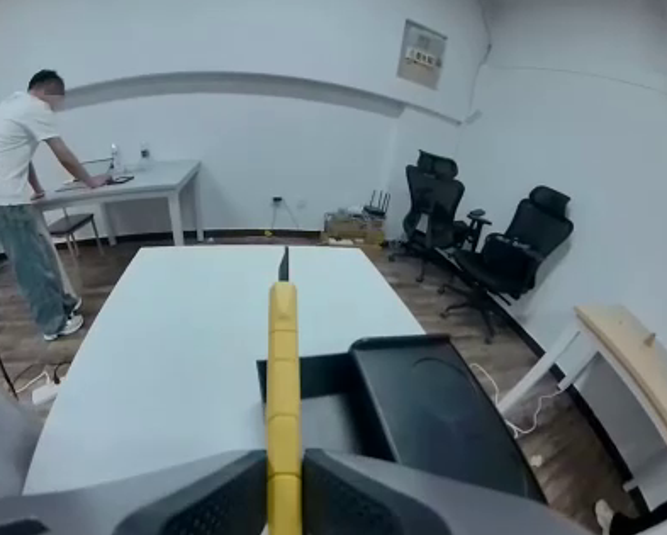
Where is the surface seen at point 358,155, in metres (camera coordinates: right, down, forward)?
(0.249, -1.018, 2.351)

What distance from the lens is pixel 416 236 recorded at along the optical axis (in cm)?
221.9

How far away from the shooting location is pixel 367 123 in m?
2.221

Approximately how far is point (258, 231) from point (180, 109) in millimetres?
1251

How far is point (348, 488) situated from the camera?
6.4cm

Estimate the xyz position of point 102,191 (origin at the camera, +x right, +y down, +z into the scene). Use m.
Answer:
(-1.185, -0.476, 1.032)

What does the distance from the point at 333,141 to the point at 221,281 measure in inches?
82.75

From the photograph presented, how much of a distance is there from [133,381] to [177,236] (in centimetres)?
129.2

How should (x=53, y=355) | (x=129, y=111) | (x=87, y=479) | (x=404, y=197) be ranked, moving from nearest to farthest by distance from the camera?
1. (x=87, y=479)
2. (x=53, y=355)
3. (x=129, y=111)
4. (x=404, y=197)

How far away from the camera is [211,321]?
36.1 cm

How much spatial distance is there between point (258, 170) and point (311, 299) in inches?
78.18

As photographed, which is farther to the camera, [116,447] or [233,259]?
[233,259]

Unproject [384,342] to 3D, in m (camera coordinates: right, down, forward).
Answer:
(0.056, 0.078, 0.269)

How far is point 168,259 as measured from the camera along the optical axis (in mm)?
496

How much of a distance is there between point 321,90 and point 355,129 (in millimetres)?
434

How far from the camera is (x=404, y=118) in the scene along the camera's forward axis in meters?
2.254

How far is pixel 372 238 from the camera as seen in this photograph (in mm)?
2509

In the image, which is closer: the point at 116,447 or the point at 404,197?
the point at 116,447

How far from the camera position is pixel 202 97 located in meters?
1.704

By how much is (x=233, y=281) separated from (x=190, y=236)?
2072mm

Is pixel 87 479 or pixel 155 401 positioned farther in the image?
pixel 155 401

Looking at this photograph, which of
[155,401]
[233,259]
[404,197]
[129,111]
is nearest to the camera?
[155,401]

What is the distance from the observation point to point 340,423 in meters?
0.243
